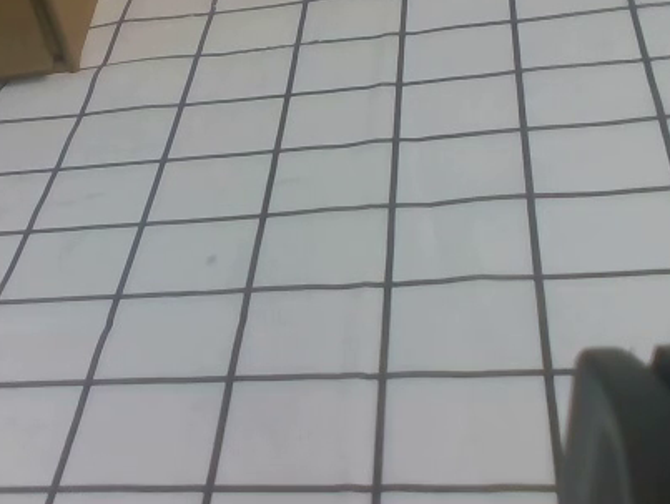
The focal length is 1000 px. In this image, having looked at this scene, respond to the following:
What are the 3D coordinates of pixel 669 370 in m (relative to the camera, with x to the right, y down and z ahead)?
(0.035, 0.012, 0.110)

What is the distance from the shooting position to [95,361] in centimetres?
32.7

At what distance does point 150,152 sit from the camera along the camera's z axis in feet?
1.34

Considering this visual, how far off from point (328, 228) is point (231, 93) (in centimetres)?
10.5

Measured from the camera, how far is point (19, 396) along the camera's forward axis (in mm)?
321

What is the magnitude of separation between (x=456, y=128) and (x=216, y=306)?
119 mm

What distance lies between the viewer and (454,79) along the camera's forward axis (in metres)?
0.41

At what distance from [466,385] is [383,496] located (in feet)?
0.14

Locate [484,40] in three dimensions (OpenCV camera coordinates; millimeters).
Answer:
(62, -89, 427)

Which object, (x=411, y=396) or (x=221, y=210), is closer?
(x=411, y=396)

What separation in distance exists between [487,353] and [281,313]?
0.07 m

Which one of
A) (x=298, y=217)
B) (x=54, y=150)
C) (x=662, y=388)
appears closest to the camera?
(x=662, y=388)

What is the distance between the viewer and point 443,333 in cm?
31.2

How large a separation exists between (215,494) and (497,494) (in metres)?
0.08

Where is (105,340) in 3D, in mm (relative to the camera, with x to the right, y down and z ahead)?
(-77, 30, 333)

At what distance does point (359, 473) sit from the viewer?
27.9cm

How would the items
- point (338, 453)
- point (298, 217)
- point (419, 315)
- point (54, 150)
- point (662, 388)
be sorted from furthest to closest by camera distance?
1. point (54, 150)
2. point (298, 217)
3. point (419, 315)
4. point (338, 453)
5. point (662, 388)

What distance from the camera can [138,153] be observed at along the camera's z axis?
41.0cm

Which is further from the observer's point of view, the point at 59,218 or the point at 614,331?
the point at 59,218

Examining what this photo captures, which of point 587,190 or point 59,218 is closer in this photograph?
point 587,190

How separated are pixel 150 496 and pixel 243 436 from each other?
0.103ft

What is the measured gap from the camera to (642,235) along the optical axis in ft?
1.08

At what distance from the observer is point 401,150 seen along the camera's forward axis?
0.38 meters
